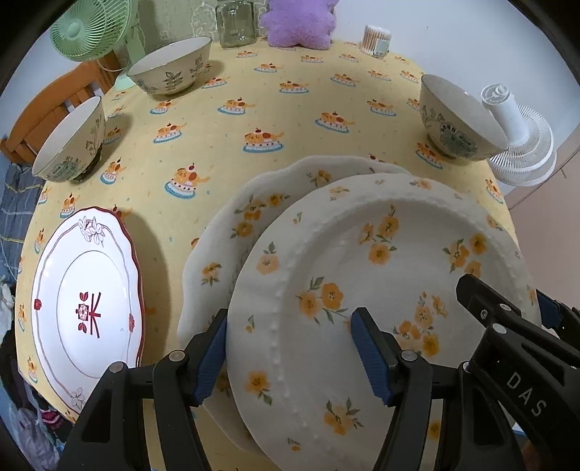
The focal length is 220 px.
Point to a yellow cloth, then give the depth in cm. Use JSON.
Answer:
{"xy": [253, 120], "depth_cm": 20.4}

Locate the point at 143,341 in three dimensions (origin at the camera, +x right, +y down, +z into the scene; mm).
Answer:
(-89, 53, 104)

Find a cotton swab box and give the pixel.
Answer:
(377, 39)

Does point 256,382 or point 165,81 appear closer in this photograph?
point 256,382

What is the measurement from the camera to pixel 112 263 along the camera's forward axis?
139 mm

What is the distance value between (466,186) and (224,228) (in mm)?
259

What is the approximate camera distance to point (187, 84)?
0.695ft

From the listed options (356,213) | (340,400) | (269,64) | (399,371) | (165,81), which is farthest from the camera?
(269,64)

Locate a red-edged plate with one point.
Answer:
(86, 308)

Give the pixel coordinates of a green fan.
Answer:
(90,28)

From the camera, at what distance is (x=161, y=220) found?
6.43 inches

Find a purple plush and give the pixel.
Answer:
(297, 21)

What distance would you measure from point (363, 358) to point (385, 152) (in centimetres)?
19.2

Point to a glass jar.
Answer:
[236,21]

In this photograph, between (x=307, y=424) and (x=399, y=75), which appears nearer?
(x=307, y=424)

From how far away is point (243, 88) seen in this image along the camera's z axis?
0.227 meters

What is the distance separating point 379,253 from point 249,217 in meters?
0.084

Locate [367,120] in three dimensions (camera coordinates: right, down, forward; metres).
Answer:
(0.085, -0.152, 0.212)

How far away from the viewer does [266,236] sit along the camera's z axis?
0.122m

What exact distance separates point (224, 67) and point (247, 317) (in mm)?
372

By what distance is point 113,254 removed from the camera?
0.134m

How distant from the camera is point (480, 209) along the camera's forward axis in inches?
4.76

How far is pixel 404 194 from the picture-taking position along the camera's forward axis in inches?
5.09
